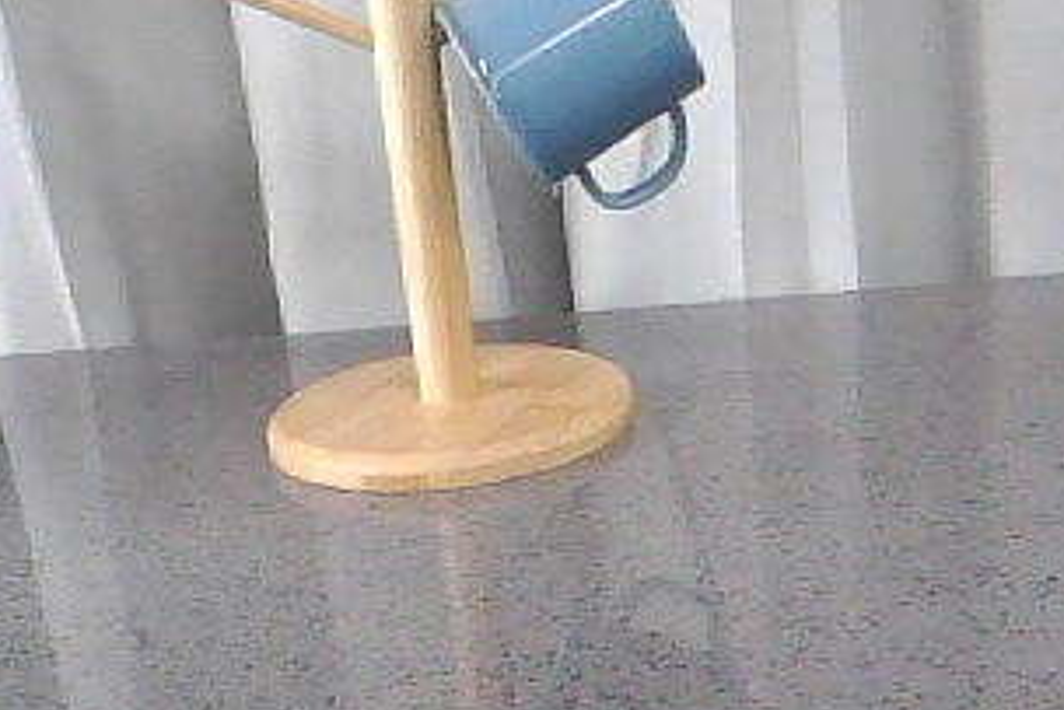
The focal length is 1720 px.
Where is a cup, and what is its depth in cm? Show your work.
Position in the image: (575, 47)
Endpoints: (506, 125), (682, 23)
Size in the image = sqrt((682 - 506)**2 + (125 - 23)**2) = 203 px
Actual size ~ 6.9 cm
Depth = focal length * actual size / size in the image = 1720 * 6.9 / 203 = 58.5 cm
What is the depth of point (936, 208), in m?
0.779
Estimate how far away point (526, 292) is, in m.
0.781
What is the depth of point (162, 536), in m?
0.552
